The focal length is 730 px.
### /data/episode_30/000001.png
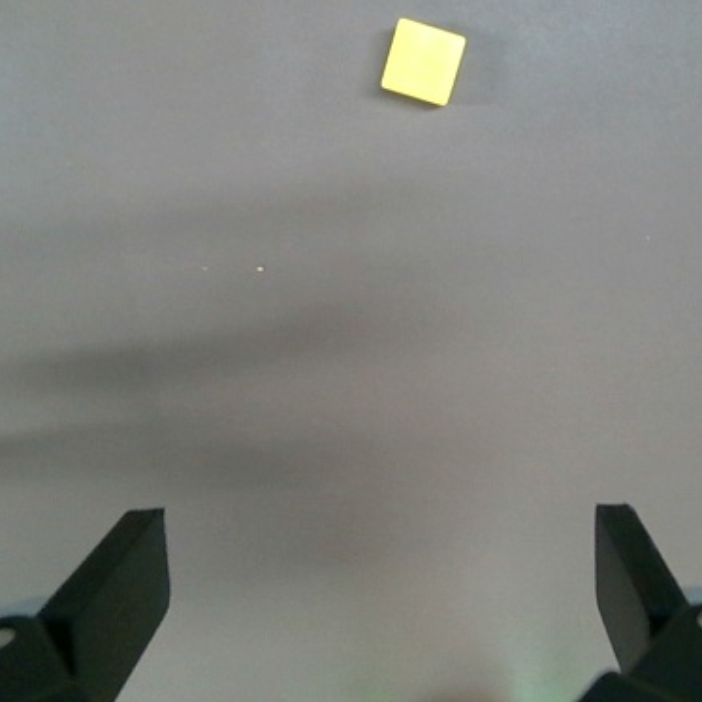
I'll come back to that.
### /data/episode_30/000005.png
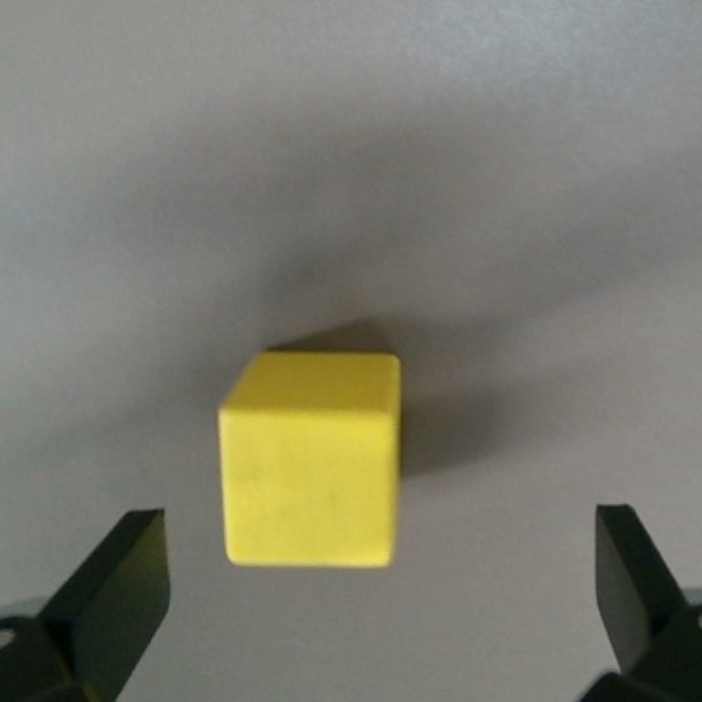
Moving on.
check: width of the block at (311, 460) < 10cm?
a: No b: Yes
b
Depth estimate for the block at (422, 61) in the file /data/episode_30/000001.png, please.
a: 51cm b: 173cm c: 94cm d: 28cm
a
